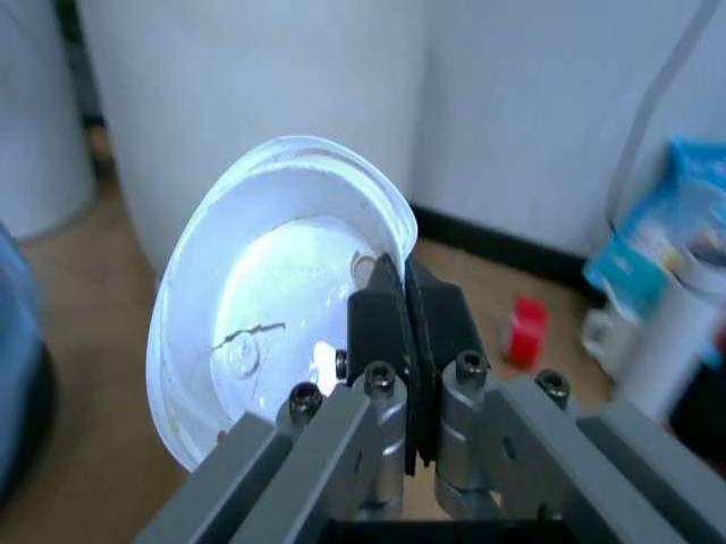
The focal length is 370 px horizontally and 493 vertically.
**Camera distance of the point at 33,211?**
782 millimeters

**Camera distance of the point at 479,207?**
824 millimeters

**Camera distance of the point at 136,419?**
512 millimeters

